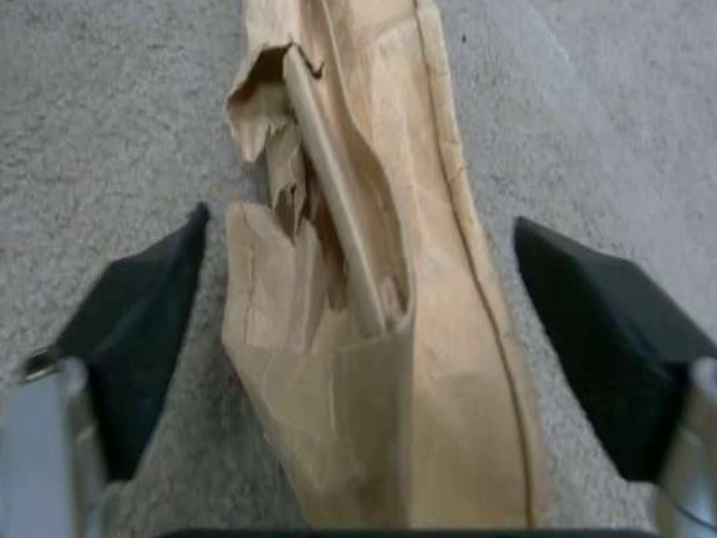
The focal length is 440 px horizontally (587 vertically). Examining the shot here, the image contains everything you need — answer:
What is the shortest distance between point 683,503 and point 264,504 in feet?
0.323

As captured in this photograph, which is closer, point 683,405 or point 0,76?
point 683,405

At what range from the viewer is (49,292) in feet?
0.400

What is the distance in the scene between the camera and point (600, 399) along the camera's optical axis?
0.327ft

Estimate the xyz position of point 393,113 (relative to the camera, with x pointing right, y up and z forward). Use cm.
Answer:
(1.1, 3.8, 14.6)

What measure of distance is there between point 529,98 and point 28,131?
215 millimetres

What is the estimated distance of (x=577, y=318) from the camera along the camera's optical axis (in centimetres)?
10.6

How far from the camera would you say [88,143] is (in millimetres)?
139

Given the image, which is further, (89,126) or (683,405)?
(89,126)

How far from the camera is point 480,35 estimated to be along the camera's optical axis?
22.9 cm

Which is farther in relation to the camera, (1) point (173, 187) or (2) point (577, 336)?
(1) point (173, 187)

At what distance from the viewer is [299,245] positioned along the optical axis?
4.89 inches

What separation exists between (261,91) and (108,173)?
0.057 metres

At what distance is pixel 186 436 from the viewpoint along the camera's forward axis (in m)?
0.126

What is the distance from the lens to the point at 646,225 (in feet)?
0.737

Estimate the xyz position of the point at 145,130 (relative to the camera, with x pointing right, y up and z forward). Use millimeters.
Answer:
(-74, 36, 149)

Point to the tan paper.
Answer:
(366,314)

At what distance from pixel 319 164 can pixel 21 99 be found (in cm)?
10.3
